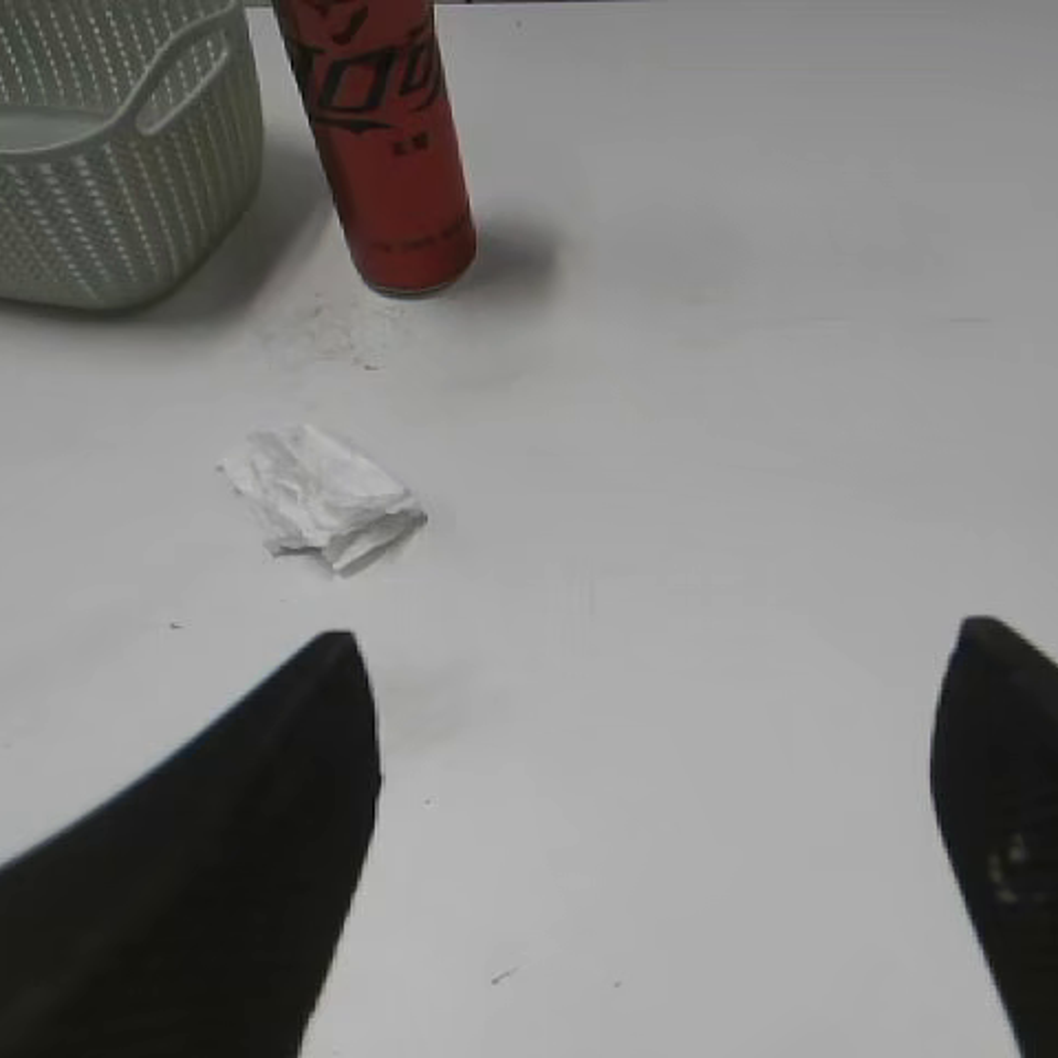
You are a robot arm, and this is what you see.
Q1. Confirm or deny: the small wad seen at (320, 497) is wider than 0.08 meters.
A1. no

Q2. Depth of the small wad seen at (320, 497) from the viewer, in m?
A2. approximately 0.379 meters

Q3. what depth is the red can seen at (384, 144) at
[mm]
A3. approximately 402 millimeters

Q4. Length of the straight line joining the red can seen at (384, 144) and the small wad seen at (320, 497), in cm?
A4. approximately 13.3 centimeters

